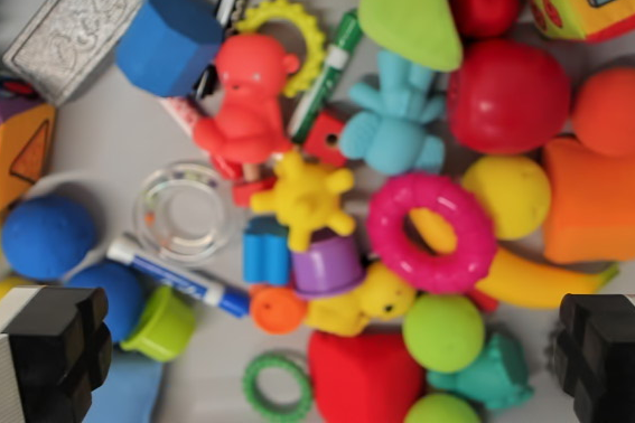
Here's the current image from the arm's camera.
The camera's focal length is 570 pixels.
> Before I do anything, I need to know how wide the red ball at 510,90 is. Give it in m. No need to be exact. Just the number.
0.08
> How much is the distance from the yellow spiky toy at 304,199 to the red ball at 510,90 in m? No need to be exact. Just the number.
0.15
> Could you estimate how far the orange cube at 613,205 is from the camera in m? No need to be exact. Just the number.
0.40
